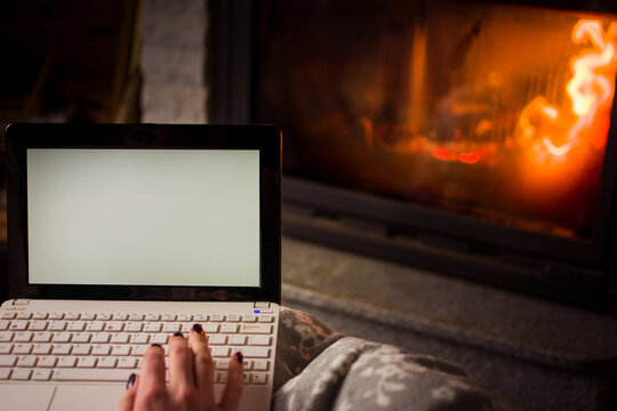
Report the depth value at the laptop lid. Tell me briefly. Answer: Roughly 90.2 cm.
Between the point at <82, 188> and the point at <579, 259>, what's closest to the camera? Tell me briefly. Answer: I'd say the point at <82, 188>.
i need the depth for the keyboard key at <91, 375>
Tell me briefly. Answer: About 80.8 cm.
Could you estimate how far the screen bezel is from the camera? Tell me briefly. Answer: It's 89.3 cm away.
